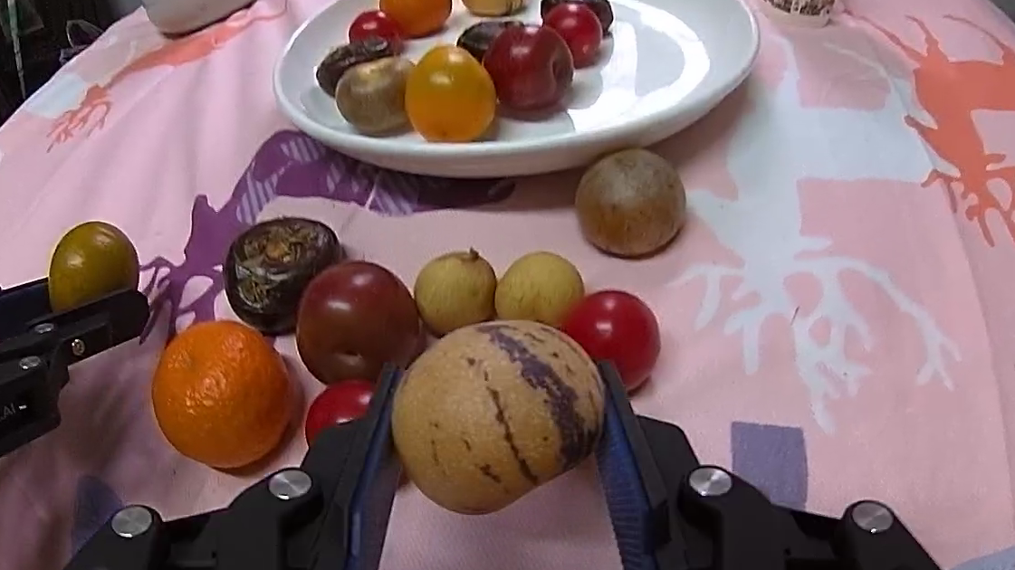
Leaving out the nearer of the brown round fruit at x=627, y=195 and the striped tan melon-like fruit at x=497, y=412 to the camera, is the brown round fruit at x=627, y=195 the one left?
Yes.
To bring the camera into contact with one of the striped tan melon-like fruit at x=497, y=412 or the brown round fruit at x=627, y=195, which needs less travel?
The striped tan melon-like fruit.
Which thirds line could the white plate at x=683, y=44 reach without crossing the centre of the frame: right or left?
Right.
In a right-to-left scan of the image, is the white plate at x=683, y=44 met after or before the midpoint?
Before.
